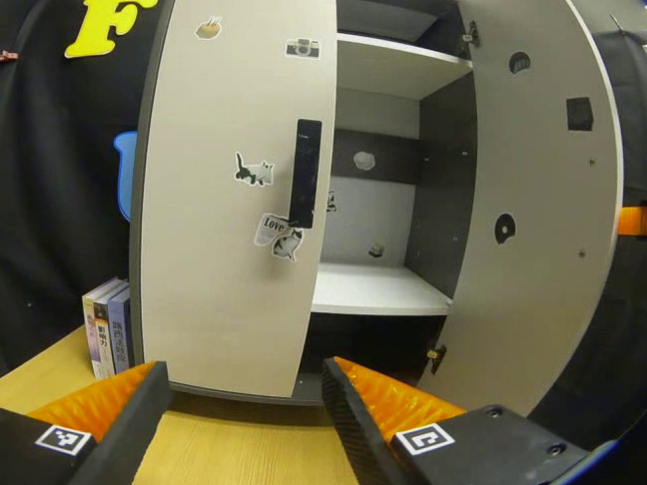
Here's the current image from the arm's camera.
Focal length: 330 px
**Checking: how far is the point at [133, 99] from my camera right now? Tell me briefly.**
From where the picture was taken, the point at [133, 99] is about 69.2 cm away.

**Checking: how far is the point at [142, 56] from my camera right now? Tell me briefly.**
From where the picture was taken, the point at [142, 56] is about 66.4 cm away.

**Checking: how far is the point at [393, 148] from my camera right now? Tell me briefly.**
From where the picture was taken, the point at [393, 148] is about 71.3 cm away.

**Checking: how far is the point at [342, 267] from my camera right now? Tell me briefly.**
From where the picture was taken, the point at [342, 267] is about 71.2 cm away.

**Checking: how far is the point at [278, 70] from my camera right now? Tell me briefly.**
From where the picture was taken, the point at [278, 70] is about 37.4 cm away.

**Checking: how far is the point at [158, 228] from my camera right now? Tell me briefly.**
From where the picture was taken, the point at [158, 228] is about 40.1 cm away.

